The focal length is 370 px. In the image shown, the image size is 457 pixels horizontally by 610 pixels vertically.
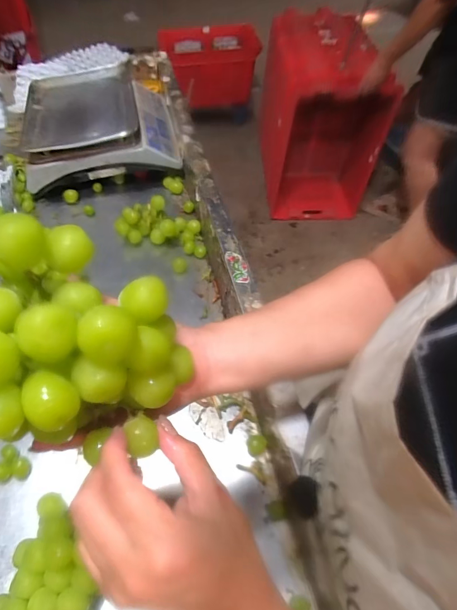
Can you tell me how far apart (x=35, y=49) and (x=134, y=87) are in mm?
1944

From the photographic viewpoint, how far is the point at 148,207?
2.278 feet

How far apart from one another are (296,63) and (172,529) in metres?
1.95

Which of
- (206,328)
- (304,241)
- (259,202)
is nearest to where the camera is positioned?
(206,328)

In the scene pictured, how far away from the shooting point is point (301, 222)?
2.06 meters

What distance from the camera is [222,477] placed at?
457mm

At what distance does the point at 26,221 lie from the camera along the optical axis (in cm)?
19.6

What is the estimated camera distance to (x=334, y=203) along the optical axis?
2035 millimetres

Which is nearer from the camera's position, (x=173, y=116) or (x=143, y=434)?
(x=143, y=434)

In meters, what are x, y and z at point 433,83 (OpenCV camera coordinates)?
(0.668, -0.739, 1.454)

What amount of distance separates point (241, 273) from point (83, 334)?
421mm

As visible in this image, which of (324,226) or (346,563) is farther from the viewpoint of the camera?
(324,226)

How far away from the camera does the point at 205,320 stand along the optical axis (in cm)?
60.8

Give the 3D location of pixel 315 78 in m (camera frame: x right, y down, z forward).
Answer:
(0.329, -0.915, 1.677)

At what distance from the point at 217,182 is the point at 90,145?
173.6 cm

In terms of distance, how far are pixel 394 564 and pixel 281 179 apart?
2.15 meters

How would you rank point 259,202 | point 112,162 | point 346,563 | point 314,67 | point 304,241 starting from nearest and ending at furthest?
point 346,563 → point 112,162 → point 314,67 → point 304,241 → point 259,202

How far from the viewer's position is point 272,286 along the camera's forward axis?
1.74 meters

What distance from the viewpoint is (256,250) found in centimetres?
195.7

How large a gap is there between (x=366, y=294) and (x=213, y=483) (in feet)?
0.69

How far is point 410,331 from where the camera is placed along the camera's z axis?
0.21 m

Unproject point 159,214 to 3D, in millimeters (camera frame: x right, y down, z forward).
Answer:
(-139, -172, 716)
